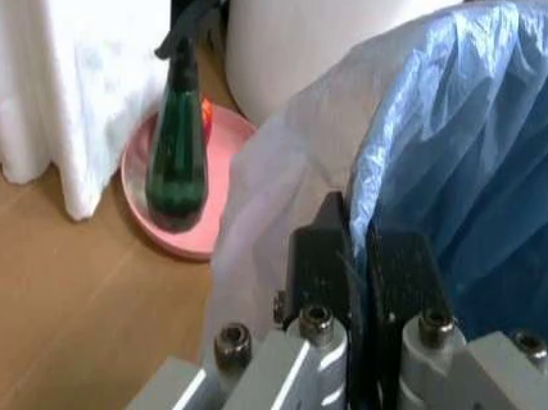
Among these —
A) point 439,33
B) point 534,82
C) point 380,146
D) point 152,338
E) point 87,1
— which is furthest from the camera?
point 152,338

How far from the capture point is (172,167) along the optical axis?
0.513m

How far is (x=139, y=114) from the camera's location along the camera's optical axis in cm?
59.2

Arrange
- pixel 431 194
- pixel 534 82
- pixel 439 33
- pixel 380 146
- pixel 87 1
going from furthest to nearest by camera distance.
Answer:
pixel 87 1
pixel 431 194
pixel 534 82
pixel 439 33
pixel 380 146

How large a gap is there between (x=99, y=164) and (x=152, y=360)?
0.195 m

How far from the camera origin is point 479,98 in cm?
16.6

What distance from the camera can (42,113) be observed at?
1.633ft

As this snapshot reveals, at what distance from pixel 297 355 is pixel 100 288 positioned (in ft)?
1.582

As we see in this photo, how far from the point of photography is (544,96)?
7.03 inches

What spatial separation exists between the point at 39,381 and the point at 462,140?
0.450m

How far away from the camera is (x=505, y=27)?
15.4cm

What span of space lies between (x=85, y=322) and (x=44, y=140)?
0.580 ft

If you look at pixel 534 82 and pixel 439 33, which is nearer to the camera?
pixel 439 33

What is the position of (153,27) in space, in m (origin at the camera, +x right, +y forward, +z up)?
(-0.151, 0.548, 0.169)

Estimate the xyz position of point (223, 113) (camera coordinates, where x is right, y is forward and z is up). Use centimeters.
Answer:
(-7.5, 66.1, 10.7)

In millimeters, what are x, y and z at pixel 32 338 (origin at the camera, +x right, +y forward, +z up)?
(-256, 468, -108)

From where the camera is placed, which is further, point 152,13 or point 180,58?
point 152,13

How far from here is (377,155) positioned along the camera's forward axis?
116 mm

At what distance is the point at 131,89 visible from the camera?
55.9 cm

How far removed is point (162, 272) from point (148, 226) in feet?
0.153

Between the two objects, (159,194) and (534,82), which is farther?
(159,194)

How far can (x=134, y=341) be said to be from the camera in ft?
1.601

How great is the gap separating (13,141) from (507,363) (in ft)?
1.879
